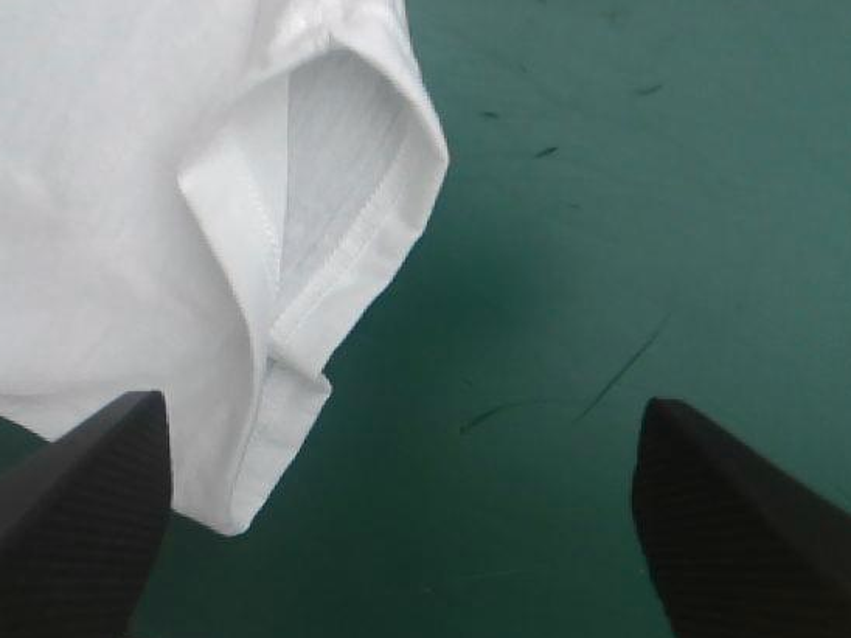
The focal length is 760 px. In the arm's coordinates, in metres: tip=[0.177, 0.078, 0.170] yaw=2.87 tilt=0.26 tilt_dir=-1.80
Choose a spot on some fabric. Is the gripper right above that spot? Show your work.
Fabric: pixel (174, 152)
Going straight down, the gripper lands at: (404, 329)
Gap right in the picture ~ -0.063 m
Gap up in the picture ~ 0.047 m
Picture right, in the arm's axes = (cos(yaw), sin(yaw)) = (cos(2.87), sin(2.87)) = (-0.963, 0.268)
Picture up, in the arm's axes = (-sin(yaw), cos(yaw)) = (-0.268, -0.963)
Move = gap right * picture right + gap up * picture up = -0.063 * (-0.963, 0.268) + 0.047 * (-0.268, -0.963) = (0.048, -0.062) m
Target = tip + move = (0.177, 0.078) + (0.048, -0.062) = (0.225, 0.016) m
Length of the move = sqrt(0.048**2 + (-0.062)**2) = 0.078 m
Lined up (within 0.02 m)? 0.078 >= 0.02, so no
